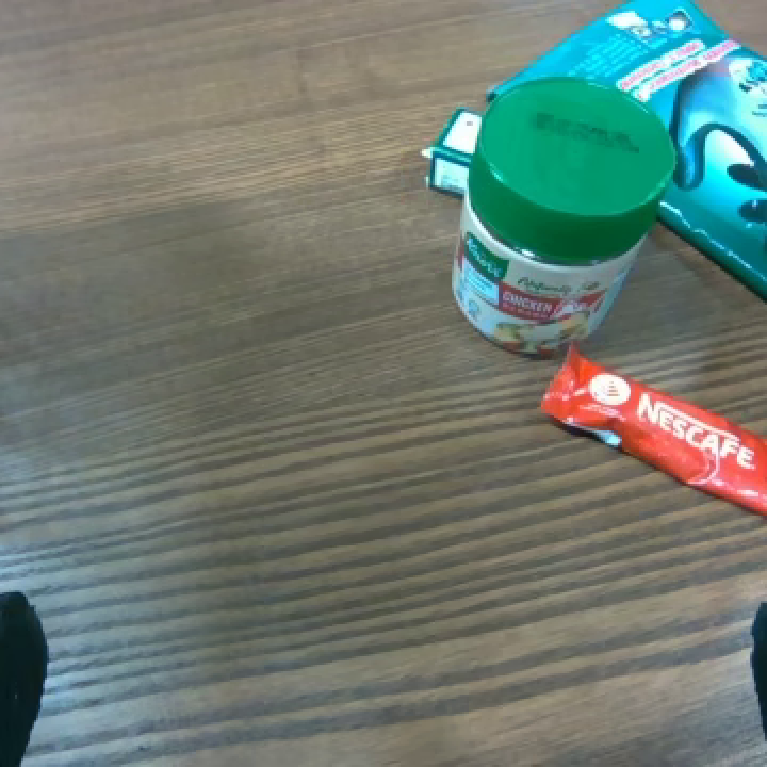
From the viewpoint of this photo, the lid @ (574, 160) is 9 inches away.
The segment joining the lid @ (574, 160) and the small red-and-white packet @ (687, 439) has a length of 4 inches.
Measured from the camera, the small red-and-white packet @ (687, 439) is 10 inches away.
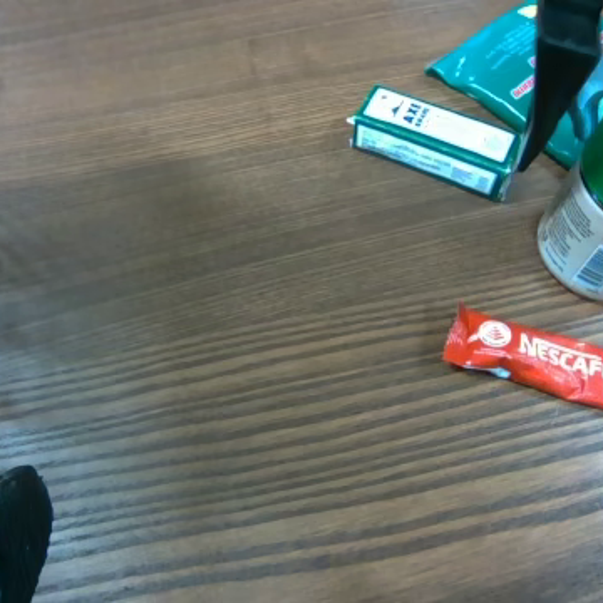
From the viewpoint of this photo, the small box @ (409, 131) is 12 inches away.
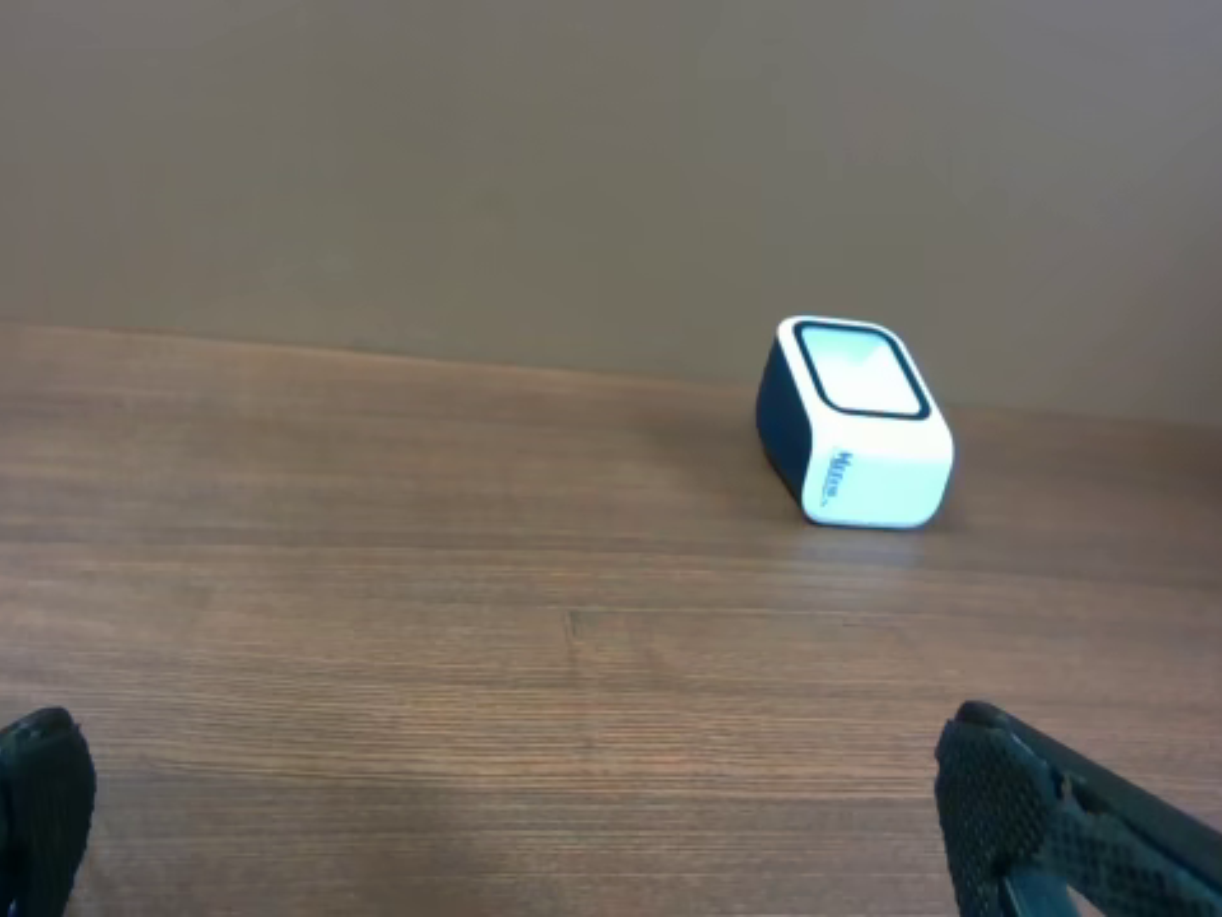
From the viewpoint of this photo, the small box @ (849, 416) is 18 inches away.
